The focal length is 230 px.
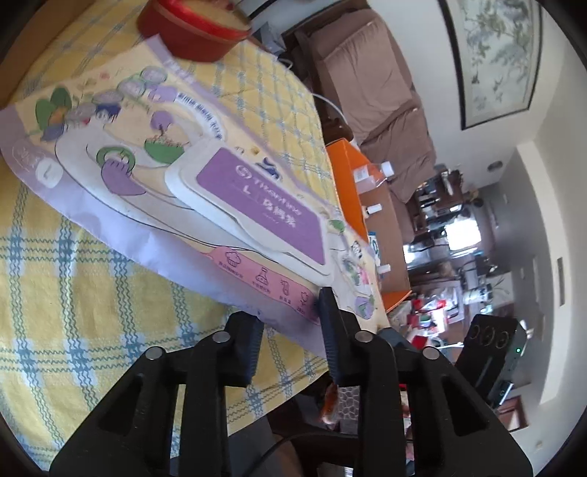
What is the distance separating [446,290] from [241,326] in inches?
91.20

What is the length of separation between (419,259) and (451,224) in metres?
0.922

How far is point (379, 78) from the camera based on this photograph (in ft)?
2.501

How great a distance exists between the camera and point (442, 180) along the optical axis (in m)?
2.314

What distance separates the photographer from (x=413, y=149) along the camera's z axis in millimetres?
1358

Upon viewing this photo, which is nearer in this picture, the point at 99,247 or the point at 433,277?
the point at 99,247

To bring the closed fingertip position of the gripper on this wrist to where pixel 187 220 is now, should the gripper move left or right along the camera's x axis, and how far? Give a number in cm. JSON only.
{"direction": "left", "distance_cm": 4.2}

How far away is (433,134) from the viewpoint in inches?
63.08

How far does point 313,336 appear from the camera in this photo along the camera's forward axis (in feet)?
0.361

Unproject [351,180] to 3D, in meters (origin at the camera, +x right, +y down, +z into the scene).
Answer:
(0.096, -0.087, 0.336)

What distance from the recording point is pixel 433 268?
207.1cm

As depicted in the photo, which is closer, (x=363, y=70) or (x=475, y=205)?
(x=363, y=70)

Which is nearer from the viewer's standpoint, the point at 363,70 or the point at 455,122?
the point at 363,70

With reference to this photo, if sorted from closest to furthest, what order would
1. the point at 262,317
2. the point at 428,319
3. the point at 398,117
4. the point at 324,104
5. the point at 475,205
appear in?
1. the point at 262,317
2. the point at 324,104
3. the point at 398,117
4. the point at 428,319
5. the point at 475,205

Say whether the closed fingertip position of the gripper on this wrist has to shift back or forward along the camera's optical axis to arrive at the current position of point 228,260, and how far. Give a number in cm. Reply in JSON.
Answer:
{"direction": "back", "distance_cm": 4.1}

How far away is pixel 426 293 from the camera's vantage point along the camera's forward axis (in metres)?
1.858

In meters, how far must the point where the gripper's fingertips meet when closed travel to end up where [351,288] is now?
0.060

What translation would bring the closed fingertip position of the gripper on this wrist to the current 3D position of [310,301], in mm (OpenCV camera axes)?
(11, -1, -18)

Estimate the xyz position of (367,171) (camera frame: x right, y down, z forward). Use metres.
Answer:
(0.150, -0.127, 0.411)

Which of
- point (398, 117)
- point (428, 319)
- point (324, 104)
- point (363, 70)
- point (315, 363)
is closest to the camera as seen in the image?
point (315, 363)

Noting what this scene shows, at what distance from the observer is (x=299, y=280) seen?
0.112m

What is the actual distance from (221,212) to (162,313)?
0.057 metres

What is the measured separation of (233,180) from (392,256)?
19.67 inches

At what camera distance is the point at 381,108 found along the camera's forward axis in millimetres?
922

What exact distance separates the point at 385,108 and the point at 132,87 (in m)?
1.161

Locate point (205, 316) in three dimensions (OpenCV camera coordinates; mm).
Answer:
(-45, 42, 108)

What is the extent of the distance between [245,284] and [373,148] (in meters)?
1.364
